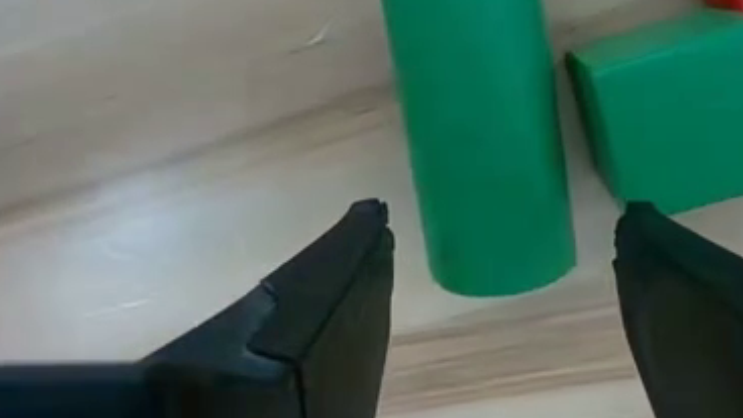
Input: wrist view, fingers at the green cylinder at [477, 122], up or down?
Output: up
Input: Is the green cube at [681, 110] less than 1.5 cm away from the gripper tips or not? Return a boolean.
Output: false
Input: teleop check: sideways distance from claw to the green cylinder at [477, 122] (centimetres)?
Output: left by 0.5 cm
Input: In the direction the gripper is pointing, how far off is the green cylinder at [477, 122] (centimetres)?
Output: 0.9 cm
